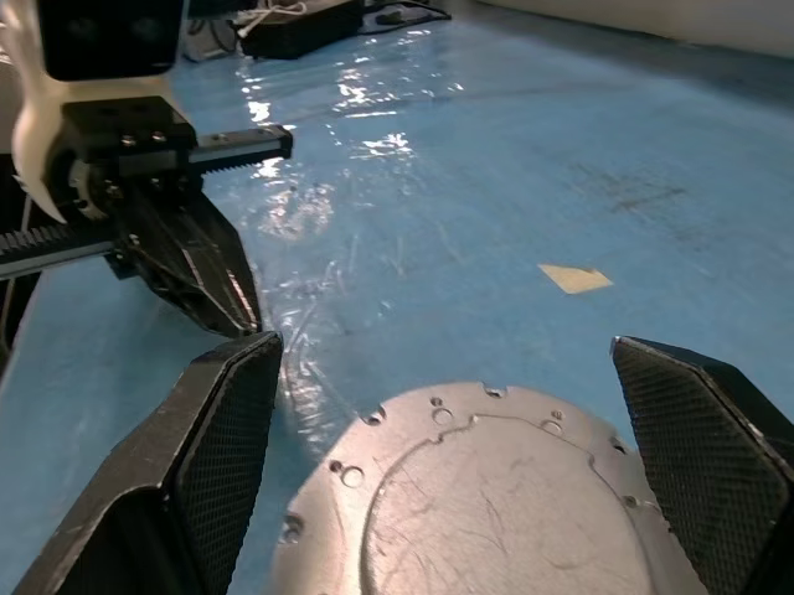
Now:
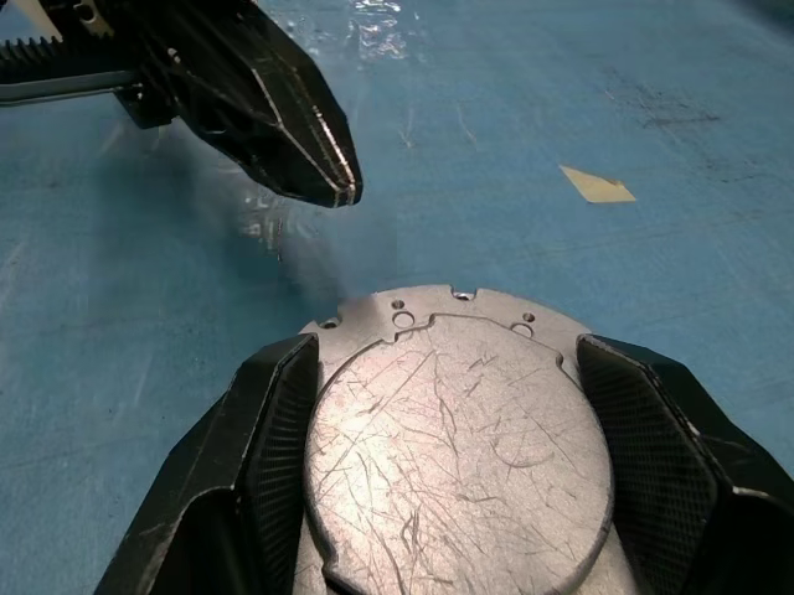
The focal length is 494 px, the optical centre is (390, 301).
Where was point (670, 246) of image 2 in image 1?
[650, 322]
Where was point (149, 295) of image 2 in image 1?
hidden
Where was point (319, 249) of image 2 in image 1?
[331, 382]
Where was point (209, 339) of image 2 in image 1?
hidden
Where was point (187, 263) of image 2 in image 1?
hidden
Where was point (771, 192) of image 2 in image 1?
[742, 251]
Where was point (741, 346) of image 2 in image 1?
hidden
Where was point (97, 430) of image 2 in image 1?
hidden
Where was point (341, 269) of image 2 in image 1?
[351, 397]
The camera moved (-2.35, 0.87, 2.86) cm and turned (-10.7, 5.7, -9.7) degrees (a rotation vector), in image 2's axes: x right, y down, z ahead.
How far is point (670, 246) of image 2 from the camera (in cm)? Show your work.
In image 1: (650, 322)
Lens distortion: small
With the camera's turn undone = (650, 322) rotated by (10.7, -5.7, 9.7) degrees = (591, 269)
Disparity in x = 591 - 670 = -79 px
Pixels from centre = 591 - 390 = 201 px
Depth = (focal length * move right - pixels from centre * move ahead) / disparity = (494 * (-2.35) - 201 * 2.86) / (-79) = (-1160.9 - 574.86) / (-79) = -1735.76 / (-79) = 22.0 cm
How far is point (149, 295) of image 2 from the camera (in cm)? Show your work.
In image 1: hidden, so can't triangulate
Depth ~ 17.6 cm
